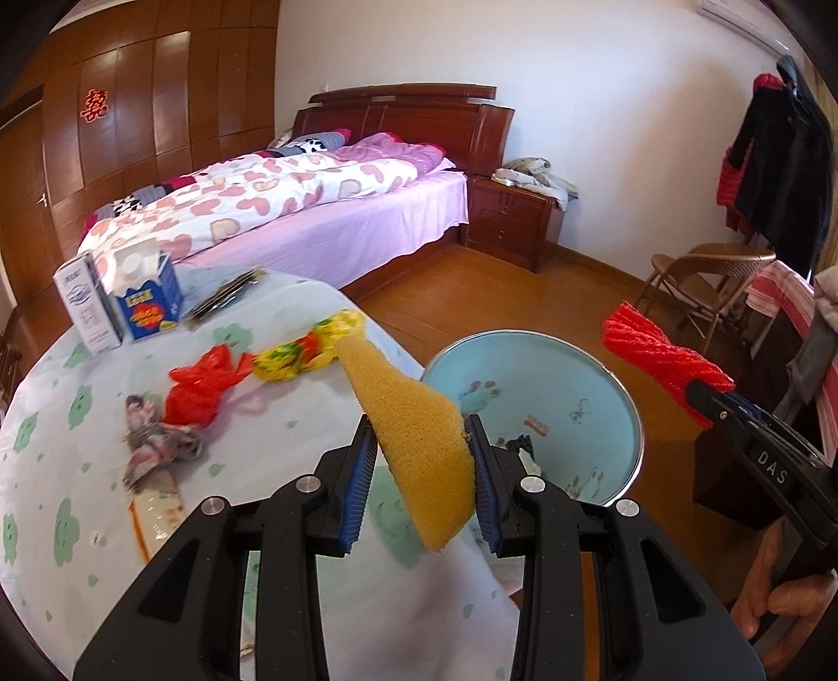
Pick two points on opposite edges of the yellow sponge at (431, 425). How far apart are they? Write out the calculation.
Real size ≈ 2.9 cm
Edges: (381, 448), (460, 412)
Size in the image = sqrt((460 - 381)^2 + (448 - 412)^2) = 87 px
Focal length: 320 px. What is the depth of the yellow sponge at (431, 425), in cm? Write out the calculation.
Depth = focal length * real size / size in the image = 320 * 2.9 / 87 = 10.7 cm
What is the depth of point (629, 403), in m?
0.278
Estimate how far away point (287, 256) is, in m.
0.998
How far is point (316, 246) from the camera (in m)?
1.086
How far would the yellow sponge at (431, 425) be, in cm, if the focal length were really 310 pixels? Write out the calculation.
Depth = focal length * real size / size in the image = 310 * 2.9 / 87 = 10.3 cm
